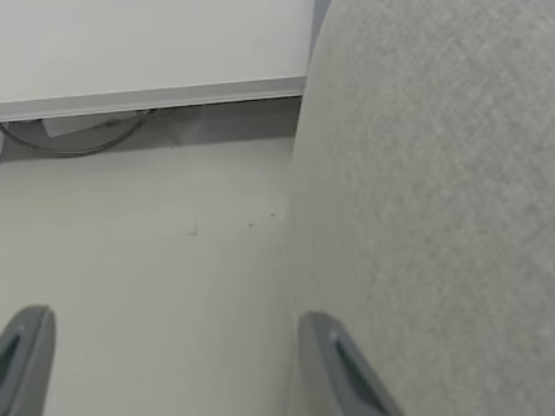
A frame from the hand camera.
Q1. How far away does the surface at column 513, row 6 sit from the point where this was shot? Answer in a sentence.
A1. Its depth is about 17.0 cm.

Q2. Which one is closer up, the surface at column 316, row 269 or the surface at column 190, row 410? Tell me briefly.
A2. Looks like the surface at column 316, row 269.

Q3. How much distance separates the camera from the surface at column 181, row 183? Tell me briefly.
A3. Close to 63.4 cm.

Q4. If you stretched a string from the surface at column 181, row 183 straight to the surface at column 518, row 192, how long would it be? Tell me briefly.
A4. 51.5 cm

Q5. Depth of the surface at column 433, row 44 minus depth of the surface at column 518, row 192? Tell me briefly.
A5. Just about 5.2 cm.

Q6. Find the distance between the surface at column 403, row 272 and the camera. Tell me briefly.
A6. 18.0 cm or so.

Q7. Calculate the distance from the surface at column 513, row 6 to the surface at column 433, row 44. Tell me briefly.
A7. About 2.7 cm, straight-line.

